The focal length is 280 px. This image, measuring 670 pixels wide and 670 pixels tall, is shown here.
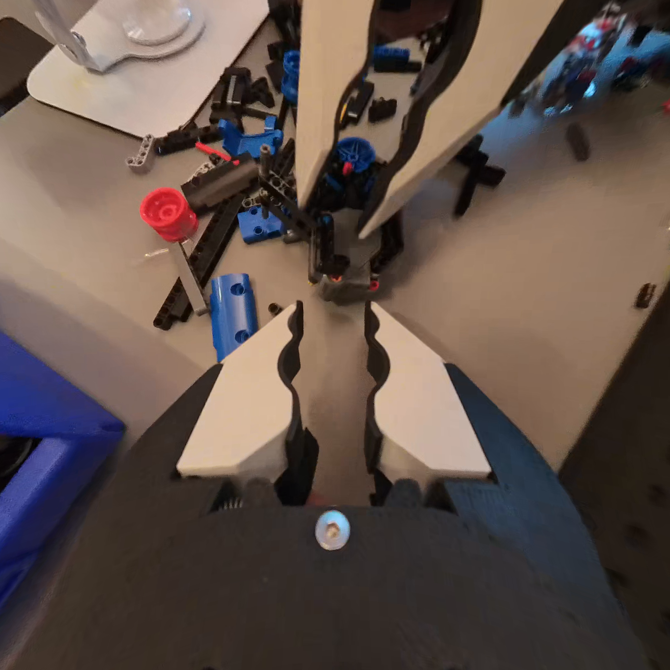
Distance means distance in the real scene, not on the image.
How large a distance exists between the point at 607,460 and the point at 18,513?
26.5 cm

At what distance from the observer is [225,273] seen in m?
0.195

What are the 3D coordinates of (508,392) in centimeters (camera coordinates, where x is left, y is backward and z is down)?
(-10.2, -16.4, 3.4)

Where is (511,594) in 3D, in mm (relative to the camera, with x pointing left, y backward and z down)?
(-26, -42, 39)

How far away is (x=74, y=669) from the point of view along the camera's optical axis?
0.118 feet

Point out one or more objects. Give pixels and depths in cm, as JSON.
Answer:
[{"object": "blue curved panel", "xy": [232, 315], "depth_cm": 17.6}, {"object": "blue bin", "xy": [47, 435], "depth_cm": 11.1}, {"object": "red wheel hub", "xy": [168, 214], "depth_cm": 19.8}]

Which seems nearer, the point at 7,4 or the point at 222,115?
the point at 222,115

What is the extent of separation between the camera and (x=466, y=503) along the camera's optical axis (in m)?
0.056

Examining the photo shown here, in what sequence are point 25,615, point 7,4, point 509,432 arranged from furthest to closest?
point 7,4 → point 25,615 → point 509,432

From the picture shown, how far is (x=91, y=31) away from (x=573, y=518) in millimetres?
468

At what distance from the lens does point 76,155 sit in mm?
230

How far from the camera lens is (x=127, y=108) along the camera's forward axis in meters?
0.236

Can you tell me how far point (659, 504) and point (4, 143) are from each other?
0.503 meters

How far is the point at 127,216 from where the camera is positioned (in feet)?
0.697

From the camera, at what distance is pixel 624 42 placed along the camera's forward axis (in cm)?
23.0

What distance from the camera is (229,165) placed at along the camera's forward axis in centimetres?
20.2

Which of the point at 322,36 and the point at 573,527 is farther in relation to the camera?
the point at 322,36

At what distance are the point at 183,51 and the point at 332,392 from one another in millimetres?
328
